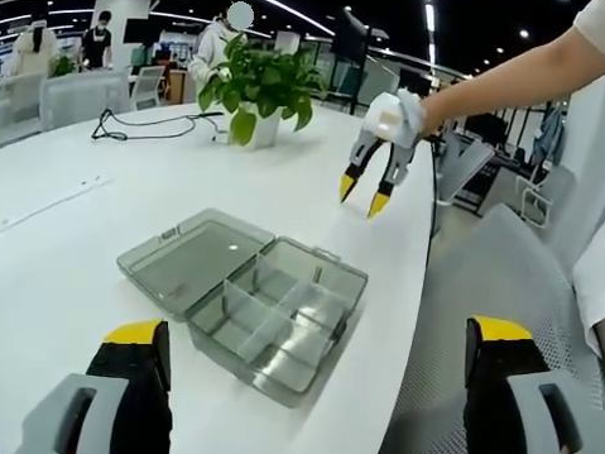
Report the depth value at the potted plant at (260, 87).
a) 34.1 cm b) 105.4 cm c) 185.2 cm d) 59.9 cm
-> d
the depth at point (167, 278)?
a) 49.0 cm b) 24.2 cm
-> b
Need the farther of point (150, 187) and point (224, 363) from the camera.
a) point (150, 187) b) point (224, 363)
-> a
